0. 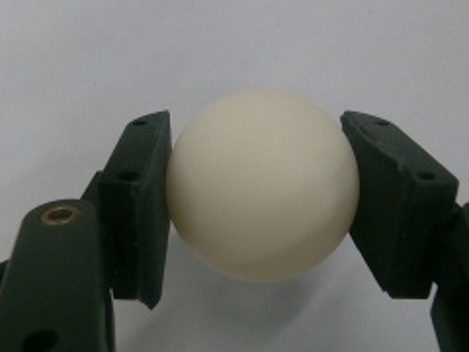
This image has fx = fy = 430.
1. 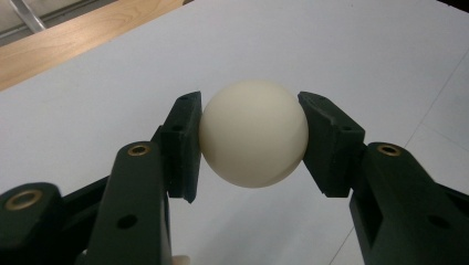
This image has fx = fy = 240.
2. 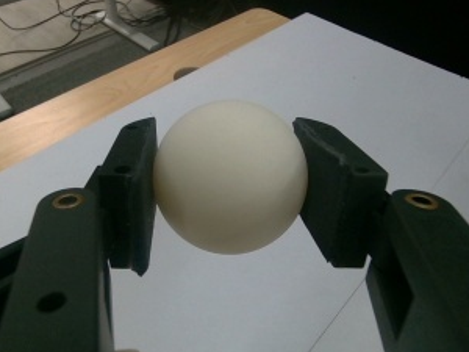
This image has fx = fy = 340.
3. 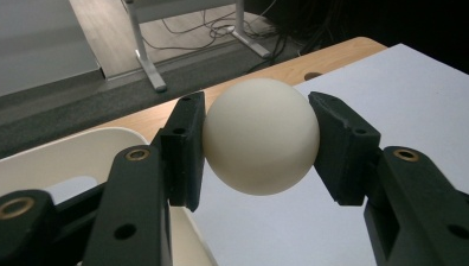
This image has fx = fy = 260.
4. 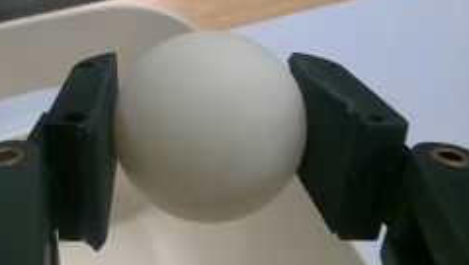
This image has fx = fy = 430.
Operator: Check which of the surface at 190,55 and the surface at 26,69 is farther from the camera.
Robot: The surface at 26,69 is the farther one.
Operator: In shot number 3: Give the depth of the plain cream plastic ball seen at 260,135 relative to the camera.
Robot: Roughly 9.2 cm from the viewpoint.
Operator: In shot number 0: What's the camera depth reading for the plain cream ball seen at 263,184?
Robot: I'd say 9.2 cm.
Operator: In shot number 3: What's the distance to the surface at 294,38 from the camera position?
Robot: The surface at 294,38 sits about 213.4 cm away.
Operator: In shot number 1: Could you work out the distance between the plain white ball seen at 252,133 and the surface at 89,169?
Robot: approx 15.5 cm
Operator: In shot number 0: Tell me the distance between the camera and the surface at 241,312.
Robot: 11.6 cm, roughly.
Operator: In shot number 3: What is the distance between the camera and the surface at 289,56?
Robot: 194.9 cm or so.
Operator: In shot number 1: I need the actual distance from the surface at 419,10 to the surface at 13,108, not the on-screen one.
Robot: My estimate is 51.2 cm.
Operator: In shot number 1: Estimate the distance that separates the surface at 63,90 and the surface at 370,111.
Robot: Close to 29.7 cm.
